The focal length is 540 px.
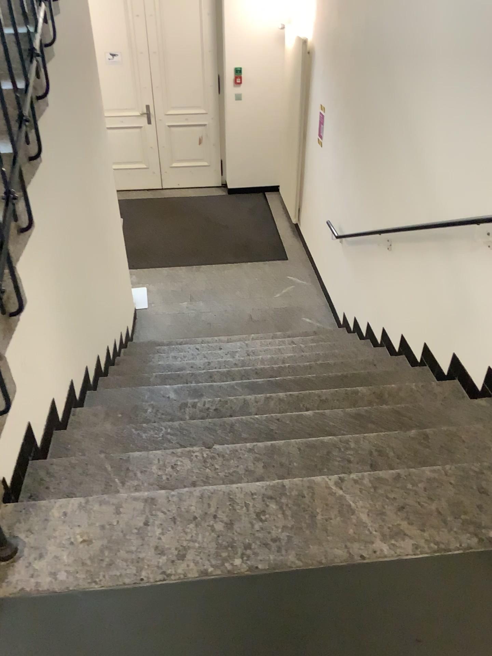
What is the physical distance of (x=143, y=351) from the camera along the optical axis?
13.9 feet

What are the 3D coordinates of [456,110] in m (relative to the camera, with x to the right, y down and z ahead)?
(1.02, -1.01, 2.62)

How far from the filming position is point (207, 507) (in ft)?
5.37

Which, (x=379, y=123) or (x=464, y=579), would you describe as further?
(x=379, y=123)

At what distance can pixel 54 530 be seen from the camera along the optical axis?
156 centimetres

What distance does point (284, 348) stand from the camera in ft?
13.6

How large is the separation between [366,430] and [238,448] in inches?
20.9

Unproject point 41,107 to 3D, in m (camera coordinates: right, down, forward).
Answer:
(-0.82, -0.86, 2.19)

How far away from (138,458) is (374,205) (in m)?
2.61

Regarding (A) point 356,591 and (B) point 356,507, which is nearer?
(A) point 356,591

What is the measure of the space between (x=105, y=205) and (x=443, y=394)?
99.1 inches

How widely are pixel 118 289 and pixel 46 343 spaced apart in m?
1.83

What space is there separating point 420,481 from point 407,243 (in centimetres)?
194

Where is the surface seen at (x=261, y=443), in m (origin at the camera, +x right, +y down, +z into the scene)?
(0.06, 0.48, 2.14)

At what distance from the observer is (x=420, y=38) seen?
293 cm

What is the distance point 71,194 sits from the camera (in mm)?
2807

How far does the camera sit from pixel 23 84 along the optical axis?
198 centimetres

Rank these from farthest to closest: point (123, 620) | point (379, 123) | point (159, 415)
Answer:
1. point (379, 123)
2. point (159, 415)
3. point (123, 620)

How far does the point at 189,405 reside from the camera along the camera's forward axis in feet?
8.92

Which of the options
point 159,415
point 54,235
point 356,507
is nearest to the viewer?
point 356,507

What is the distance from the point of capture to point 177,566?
1474mm

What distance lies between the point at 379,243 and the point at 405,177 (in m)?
0.60

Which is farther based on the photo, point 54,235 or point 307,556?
point 54,235
